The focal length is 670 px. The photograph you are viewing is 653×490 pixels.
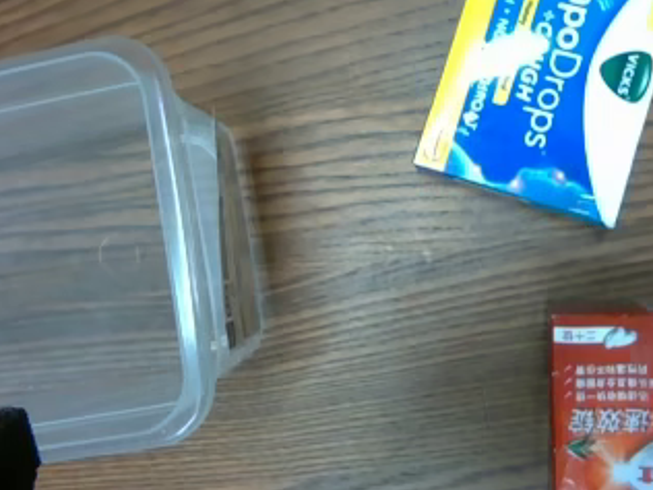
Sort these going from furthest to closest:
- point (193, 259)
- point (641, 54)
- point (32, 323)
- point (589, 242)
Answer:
point (32, 323)
point (589, 242)
point (641, 54)
point (193, 259)

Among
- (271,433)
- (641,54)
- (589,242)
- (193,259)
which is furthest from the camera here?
(271,433)

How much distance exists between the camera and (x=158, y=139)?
0.214 m

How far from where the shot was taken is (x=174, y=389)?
0.321m

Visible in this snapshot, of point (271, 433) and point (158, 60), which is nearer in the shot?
point (158, 60)

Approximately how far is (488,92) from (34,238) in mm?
229

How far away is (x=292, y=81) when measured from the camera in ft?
1.004

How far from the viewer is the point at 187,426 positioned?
0.217 meters

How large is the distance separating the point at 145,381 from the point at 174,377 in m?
0.015

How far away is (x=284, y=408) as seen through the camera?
0.310m

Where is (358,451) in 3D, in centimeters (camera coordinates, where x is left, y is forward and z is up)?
(-1.5, 30.3, -9.1)

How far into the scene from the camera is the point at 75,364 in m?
0.332

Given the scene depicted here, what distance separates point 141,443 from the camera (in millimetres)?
221

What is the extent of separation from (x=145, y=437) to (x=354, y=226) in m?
0.128

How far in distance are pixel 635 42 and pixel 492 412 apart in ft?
0.529

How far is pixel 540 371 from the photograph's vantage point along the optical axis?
286 millimetres

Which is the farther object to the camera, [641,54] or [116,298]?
[116,298]

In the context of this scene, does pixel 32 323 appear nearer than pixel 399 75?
No

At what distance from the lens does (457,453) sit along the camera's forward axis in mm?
294

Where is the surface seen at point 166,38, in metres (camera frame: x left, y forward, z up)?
(0.077, 0.318, 0.100)

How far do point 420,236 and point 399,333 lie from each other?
0.144 ft

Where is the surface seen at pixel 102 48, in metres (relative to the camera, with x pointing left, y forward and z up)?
(0.072, 0.214, 0.064)
